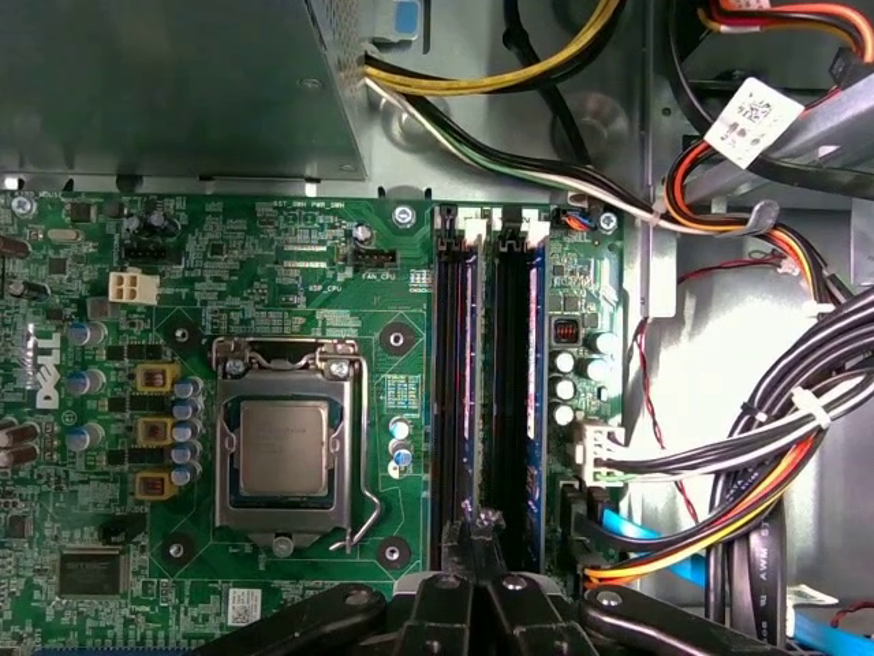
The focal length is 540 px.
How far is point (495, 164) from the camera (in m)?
0.19
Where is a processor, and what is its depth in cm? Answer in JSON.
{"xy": [280, 453], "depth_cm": 18.4}
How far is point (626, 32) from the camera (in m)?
0.20
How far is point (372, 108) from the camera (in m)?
0.20
